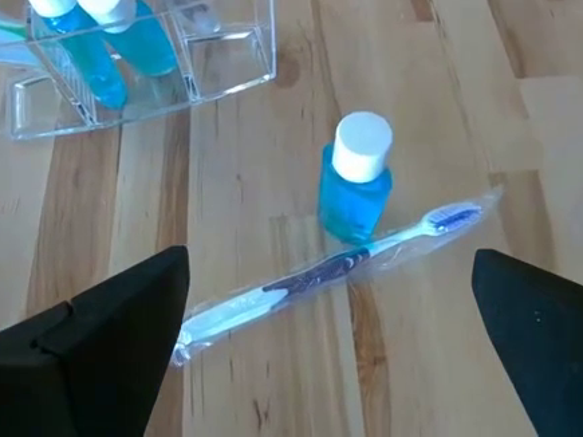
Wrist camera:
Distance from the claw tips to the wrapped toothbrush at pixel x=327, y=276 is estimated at 13.5 centimetres.
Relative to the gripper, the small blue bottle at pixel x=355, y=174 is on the right.
